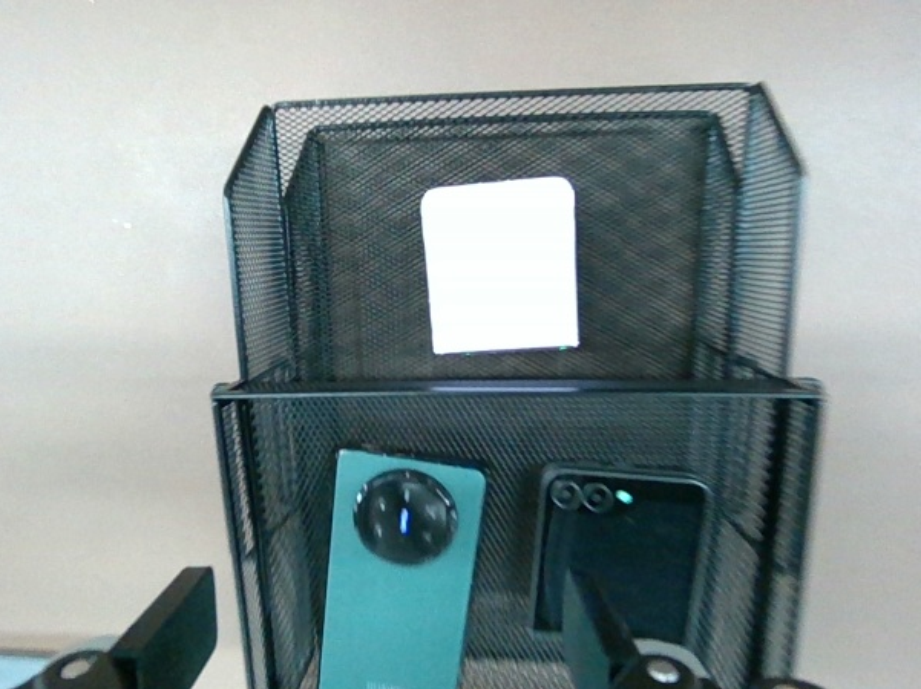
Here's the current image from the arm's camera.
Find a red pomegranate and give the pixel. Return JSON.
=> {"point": null}
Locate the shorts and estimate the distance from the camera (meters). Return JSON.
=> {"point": null, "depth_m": null}
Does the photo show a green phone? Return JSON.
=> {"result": true}
